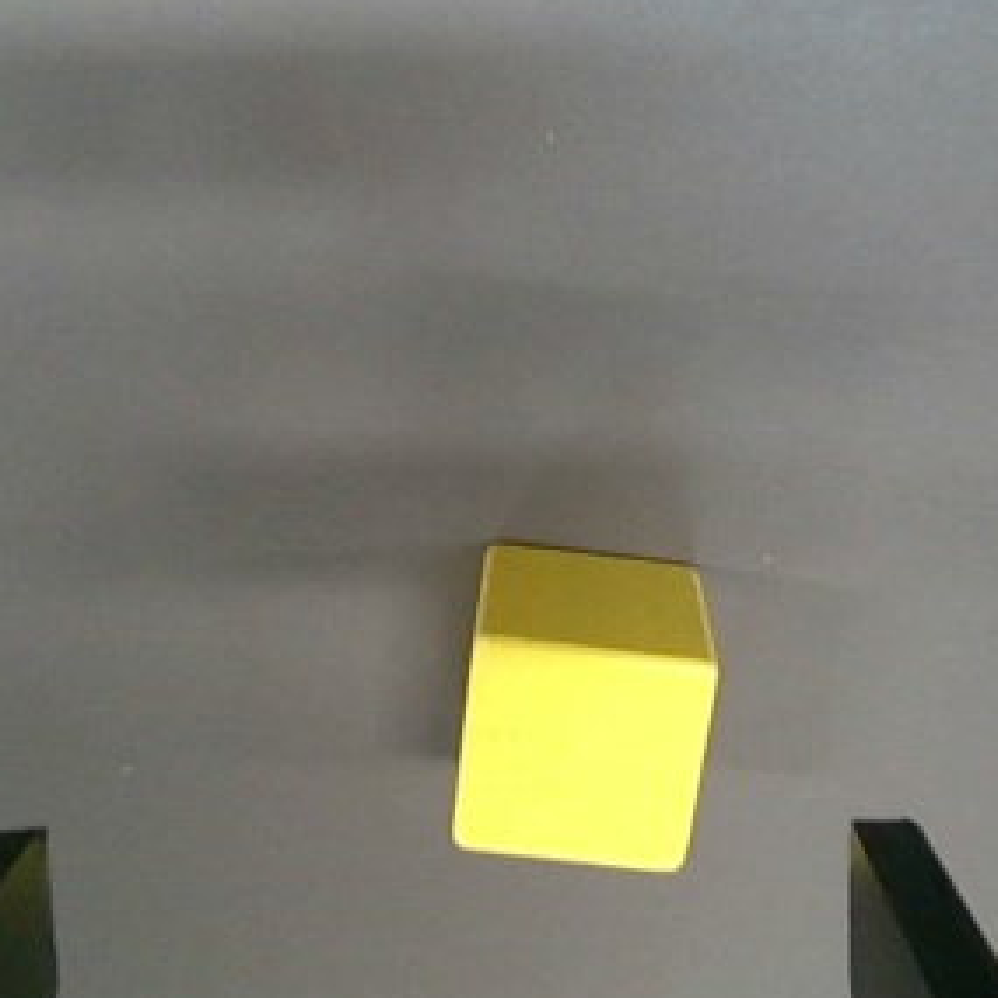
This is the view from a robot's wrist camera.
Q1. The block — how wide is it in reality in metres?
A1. 0.049 metres

